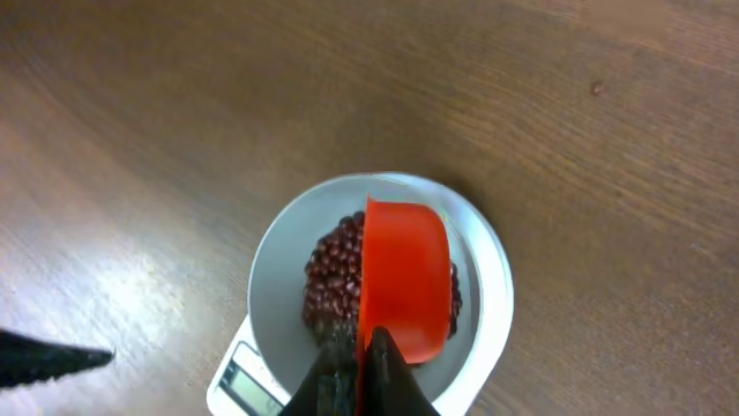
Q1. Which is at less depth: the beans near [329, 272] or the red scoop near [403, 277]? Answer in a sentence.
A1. The red scoop is nearer the lens.

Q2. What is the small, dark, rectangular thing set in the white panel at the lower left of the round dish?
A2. A display screen

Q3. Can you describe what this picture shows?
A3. A red tool is held over a round, pale dish of dark reddish-brown beans, with a small display panel beside it, on a brown wooden surface.

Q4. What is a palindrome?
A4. A palindrome is a word or phrase that reads the same forwards and backwards.

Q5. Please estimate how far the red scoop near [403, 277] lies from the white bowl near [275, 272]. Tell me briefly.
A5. About 123 millimetres apart.

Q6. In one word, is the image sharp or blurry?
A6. Blurry

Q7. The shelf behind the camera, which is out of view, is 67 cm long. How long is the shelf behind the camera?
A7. 67 cm

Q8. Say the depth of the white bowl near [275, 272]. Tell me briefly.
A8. About 213 millimetres.

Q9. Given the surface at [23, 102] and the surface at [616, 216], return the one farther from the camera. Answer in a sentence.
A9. The surface at [23, 102] is the farther one.

